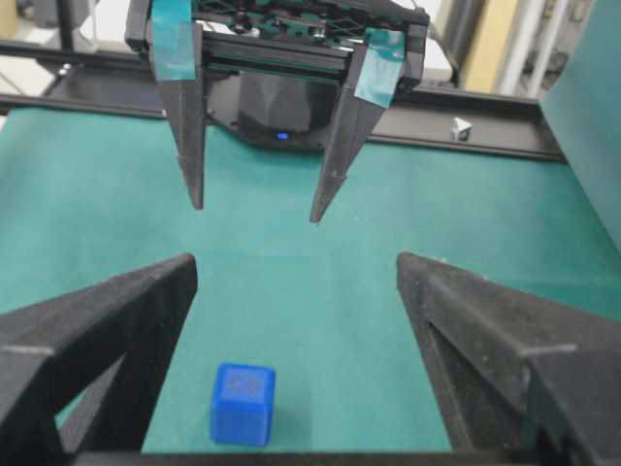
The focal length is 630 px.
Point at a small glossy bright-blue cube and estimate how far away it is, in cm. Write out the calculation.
Pixel: (243, 398)
Edges: (237, 443), (246, 365)
Size in the image = √((246 - 237)² + (443 - 365)²) = 79 px
Physical size ≈ 4.7 cm
Distance from the camera = focal length × physical size / size in the image = 630 × 4.7 / 79 = 37.5 cm
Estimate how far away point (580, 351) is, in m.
0.087
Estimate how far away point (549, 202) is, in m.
0.659
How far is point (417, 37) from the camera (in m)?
0.264
